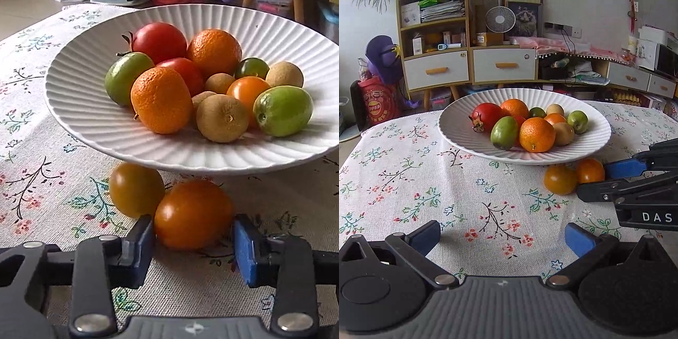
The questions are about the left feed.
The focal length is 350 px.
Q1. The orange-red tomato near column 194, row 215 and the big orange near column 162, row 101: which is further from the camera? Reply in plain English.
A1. My answer is the big orange.

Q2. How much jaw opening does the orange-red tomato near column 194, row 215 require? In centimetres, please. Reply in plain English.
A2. Maybe 3.5 cm.

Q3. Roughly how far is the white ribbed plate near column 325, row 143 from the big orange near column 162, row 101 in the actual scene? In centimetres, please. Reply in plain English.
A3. I get 8.2 cm.

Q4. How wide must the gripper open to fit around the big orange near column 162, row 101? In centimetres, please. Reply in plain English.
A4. Maybe 3.0 cm.

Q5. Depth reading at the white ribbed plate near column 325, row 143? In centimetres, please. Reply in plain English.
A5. Its depth is about 15.4 cm.

